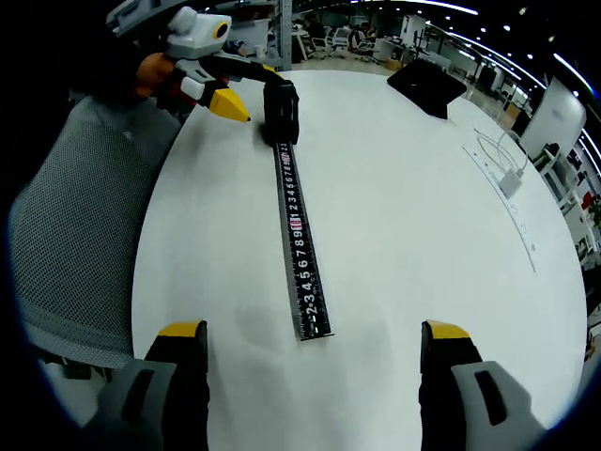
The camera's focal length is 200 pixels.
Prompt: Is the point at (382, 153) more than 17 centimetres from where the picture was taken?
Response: Yes

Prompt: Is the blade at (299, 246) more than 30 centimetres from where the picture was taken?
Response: No

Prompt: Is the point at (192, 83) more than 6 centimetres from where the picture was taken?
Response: Yes

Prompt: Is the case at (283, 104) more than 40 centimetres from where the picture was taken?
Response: No

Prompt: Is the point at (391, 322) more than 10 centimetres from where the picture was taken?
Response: Yes

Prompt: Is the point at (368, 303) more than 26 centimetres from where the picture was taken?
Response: No

